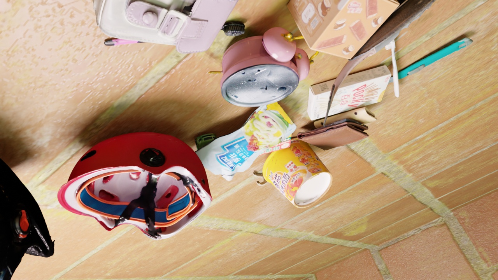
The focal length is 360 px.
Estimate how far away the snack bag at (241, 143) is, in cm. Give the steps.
Opposite edges: (209, 171), (288, 116)
Physical size ~ 18.7 cm
Apparent size = sqrt((288 - 209)**2 + (171 - 116)**2) = 96 px
Distance from the camera = focal length * physical size / apparent size = 360 * 18.7 / 96 = 70.1 cm
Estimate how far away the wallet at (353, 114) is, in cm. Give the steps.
Opposite edges: (315, 128), (373, 113)
Physical size ~ 13.0 cm
Apparent size = sqrt((373 - 315)**2 + (128 - 113)**2) = 60 px
Distance from the camera = focal length * physical size / apparent size = 360 * 13.0 / 60 = 78.0 cm
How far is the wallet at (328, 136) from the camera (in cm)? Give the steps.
Opposite edges: (308, 143), (366, 125)
Physical size ~ 13.2 cm
Apparent size = sqrt((366 - 308)**2 + (143 - 125)**2) = 61 px
Distance from the camera = focal length * physical size / apparent size = 360 * 13.2 / 61 = 77.9 cm
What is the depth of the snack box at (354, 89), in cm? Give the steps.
Opposite edges: (307, 104), (389, 80)
Physical size ~ 16.8 cm
Apparent size = sqrt((389 - 307)**2 + (104 - 80)**2) = 85 px
Distance from the camera = focal length * physical size / apparent size = 360 * 16.8 / 85 = 71.2 cm
